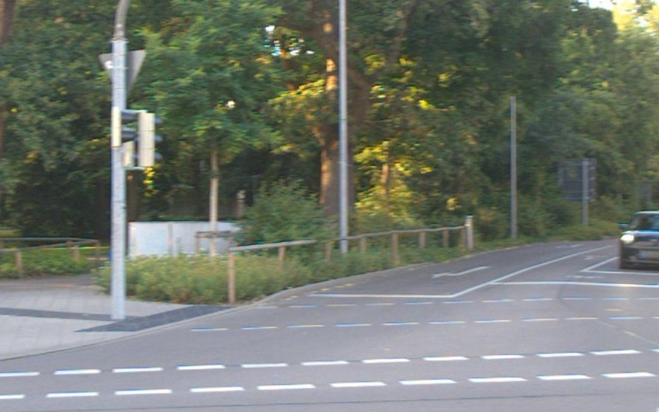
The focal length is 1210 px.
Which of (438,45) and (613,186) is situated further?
(613,186)

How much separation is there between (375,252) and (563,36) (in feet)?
37.9

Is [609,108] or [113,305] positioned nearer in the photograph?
[113,305]

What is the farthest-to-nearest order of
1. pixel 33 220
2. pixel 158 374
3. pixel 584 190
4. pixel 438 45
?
pixel 584 190, pixel 33 220, pixel 438 45, pixel 158 374

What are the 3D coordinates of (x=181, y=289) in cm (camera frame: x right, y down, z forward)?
(-266, 142, 2181)

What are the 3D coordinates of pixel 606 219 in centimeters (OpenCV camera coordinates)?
(1535, 69, 6757)

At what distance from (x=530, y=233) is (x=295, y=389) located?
42.3m

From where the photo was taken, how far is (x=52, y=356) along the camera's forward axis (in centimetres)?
1504

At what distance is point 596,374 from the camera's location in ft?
40.7

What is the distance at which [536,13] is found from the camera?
42188 mm

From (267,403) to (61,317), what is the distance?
980cm

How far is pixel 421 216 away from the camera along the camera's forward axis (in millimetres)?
42006

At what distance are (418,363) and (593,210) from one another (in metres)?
55.5

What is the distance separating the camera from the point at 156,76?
971 inches

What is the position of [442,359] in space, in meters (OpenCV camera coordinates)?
(1.30, 1.67, 13.87)

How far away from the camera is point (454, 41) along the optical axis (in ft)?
123

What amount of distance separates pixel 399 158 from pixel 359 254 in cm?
1015

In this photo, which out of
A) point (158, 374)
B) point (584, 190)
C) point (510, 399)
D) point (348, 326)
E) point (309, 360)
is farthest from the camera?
point (584, 190)

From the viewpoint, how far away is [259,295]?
22.1 m

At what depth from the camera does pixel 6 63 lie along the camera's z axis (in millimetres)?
30544

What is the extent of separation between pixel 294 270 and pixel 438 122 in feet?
48.9

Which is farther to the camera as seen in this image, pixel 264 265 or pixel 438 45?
pixel 438 45

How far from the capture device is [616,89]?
67.1 metres
